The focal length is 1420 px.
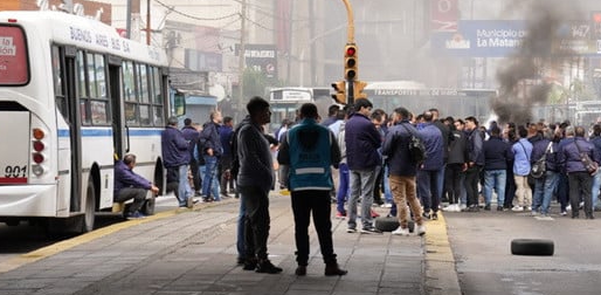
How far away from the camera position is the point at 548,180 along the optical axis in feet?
88.5

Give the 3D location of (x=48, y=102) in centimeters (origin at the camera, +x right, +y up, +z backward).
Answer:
(-312, 56, -1809)

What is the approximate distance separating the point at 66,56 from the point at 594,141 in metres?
12.0

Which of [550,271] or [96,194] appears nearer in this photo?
[550,271]

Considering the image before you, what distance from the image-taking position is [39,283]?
40.8 feet

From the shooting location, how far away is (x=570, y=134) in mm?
27346

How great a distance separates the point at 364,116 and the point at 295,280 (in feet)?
18.1

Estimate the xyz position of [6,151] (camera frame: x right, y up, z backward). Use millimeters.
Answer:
(-3563, -50, -17759)

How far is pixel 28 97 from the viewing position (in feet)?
58.9

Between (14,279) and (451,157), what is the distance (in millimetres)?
15822

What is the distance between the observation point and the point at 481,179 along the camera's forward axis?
2920cm

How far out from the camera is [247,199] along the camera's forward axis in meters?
13.5

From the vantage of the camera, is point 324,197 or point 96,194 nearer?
point 324,197

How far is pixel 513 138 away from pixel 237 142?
15.2 m

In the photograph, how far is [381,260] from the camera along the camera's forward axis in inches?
579

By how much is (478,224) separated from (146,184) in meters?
5.61

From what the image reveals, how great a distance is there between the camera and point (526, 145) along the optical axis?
27.9m

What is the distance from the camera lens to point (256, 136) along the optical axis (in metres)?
13.5

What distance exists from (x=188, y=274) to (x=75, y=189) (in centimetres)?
656

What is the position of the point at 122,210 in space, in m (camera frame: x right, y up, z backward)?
(-2.88, -1.02, -23.53)
